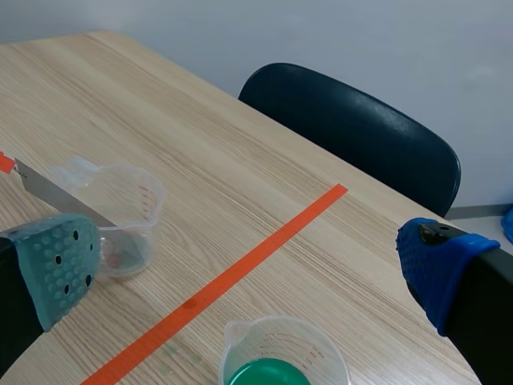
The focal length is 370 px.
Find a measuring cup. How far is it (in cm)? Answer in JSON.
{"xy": [123, 192], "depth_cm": 39.3}
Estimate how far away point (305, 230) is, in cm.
48.7
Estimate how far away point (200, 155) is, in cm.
56.0
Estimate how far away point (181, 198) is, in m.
0.487
